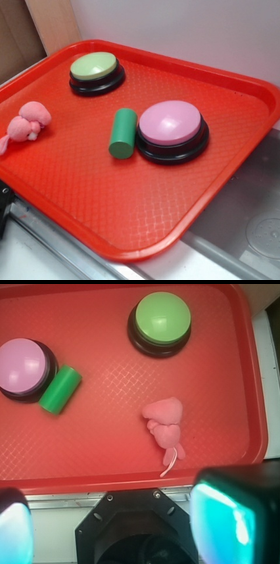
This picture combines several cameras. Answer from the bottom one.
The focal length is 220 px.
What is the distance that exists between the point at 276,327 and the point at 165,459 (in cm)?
26.3

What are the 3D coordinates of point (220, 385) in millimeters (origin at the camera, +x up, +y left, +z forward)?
(54, -112, 315)

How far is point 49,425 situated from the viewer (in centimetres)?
28.1

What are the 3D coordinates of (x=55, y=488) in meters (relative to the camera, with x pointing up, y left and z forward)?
(-0.083, 0.107, 0.265)

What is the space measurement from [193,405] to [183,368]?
5.3cm

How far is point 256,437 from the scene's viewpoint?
308 millimetres

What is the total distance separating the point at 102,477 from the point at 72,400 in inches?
4.40

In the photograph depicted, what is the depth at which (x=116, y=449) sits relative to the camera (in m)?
0.29

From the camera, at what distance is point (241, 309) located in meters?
0.31

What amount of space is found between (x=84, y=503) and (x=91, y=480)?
3.7 cm

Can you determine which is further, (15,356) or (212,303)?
(212,303)

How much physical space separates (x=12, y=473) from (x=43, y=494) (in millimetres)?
54

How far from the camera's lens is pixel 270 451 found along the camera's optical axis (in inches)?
12.75

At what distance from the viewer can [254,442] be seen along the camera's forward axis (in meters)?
0.31

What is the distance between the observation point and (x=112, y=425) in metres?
0.29

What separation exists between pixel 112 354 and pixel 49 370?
0.09 metres

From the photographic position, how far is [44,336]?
0.29 metres

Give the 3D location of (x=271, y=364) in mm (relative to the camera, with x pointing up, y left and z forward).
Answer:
(91, -198, 336)

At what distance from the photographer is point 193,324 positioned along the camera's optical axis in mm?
316
